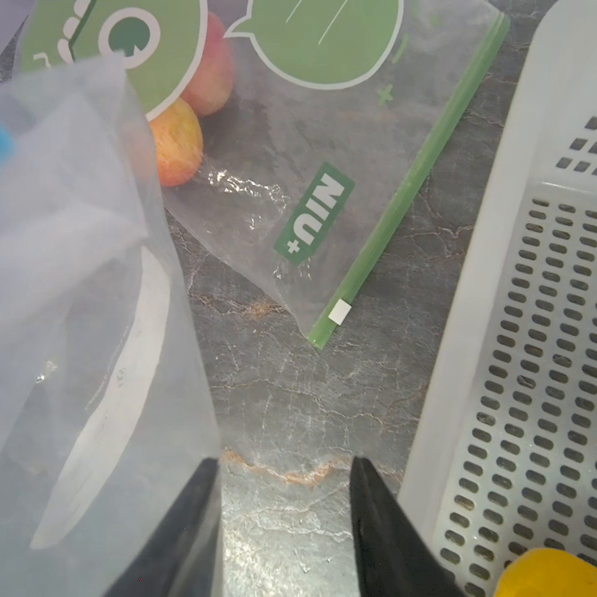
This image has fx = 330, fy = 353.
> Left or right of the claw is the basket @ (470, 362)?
right
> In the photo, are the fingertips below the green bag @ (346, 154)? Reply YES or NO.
YES
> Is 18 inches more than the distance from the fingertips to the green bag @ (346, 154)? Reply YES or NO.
YES
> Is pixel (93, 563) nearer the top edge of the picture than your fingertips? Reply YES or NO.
NO
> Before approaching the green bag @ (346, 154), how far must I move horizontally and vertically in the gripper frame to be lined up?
1.6 inches right, 2.5 inches up
